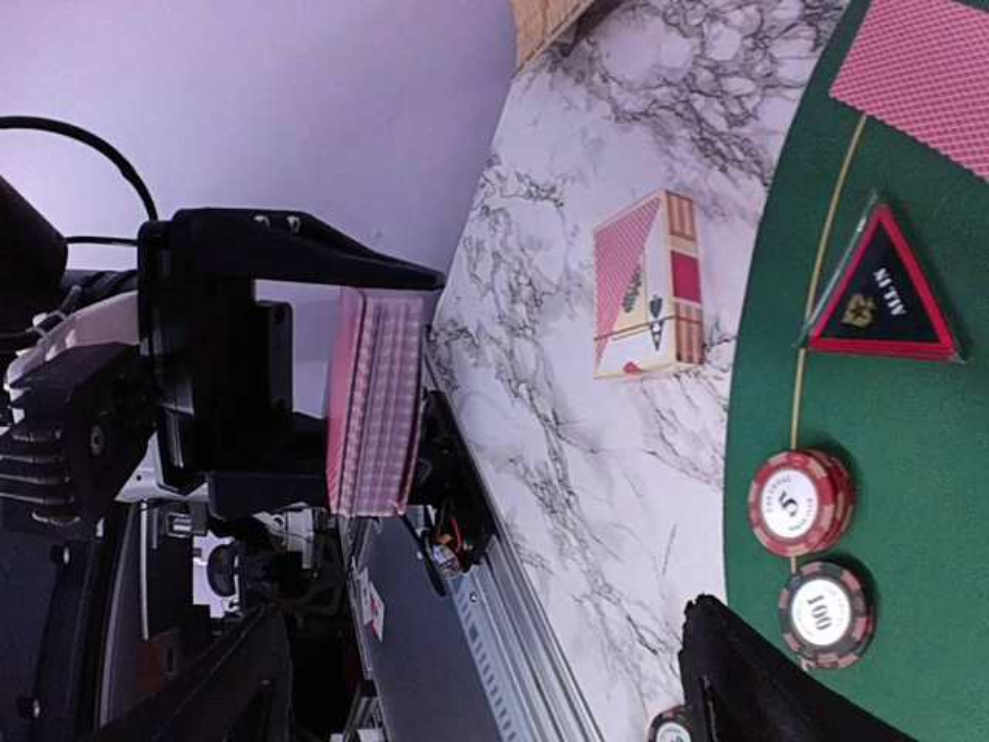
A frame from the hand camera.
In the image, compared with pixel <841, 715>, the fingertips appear higher.
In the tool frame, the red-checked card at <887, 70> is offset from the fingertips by 161 millimetres right, 130 millimetres up and 120 millimetres forward.
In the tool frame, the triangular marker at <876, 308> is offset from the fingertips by 141 millimetres right, 39 millimetres up and 85 millimetres forward.
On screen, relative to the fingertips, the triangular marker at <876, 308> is higher.
